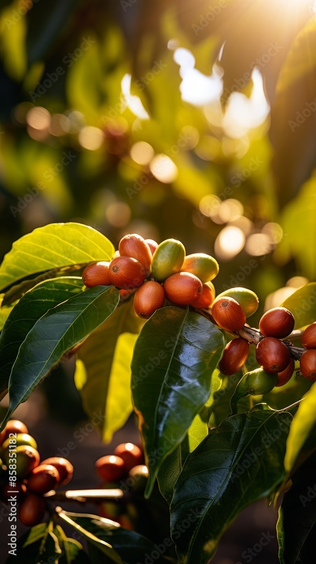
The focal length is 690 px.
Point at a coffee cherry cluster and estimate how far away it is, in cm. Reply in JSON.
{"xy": [156, 274], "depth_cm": 27.0}
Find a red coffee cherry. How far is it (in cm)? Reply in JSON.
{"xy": [136, 250], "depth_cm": 27.2}
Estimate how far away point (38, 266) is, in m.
0.298
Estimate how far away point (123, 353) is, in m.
0.344
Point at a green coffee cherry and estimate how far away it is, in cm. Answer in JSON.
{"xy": [243, 299], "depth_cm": 27.2}
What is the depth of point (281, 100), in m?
0.341
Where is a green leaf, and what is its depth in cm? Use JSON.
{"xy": [172, 378], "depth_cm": 23.4}
